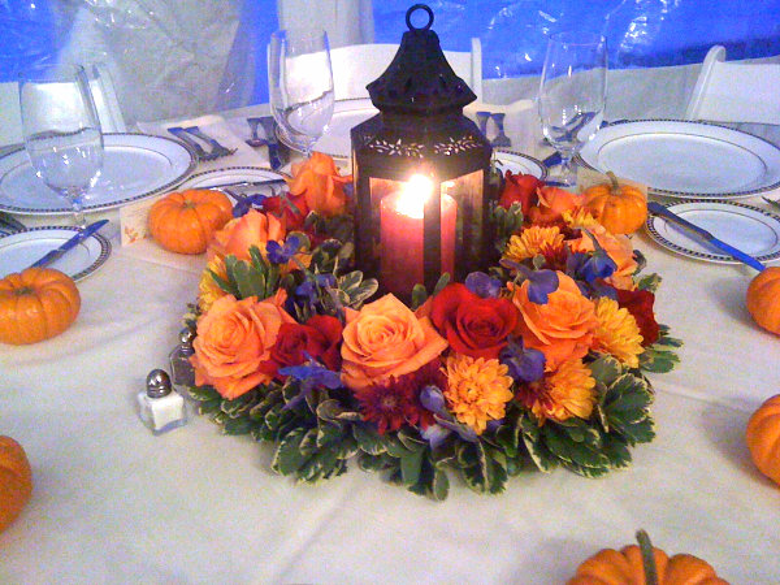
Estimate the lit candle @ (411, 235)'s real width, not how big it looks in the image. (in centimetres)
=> 7.4 centimetres
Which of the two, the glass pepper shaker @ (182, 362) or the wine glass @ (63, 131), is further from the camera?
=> the wine glass
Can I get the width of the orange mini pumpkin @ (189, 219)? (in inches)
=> 3.0 inches
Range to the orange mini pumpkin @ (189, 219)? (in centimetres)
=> 122.6 centimetres
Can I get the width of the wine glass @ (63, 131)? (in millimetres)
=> 85 millimetres
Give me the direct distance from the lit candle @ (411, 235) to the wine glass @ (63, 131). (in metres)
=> 0.443 metres
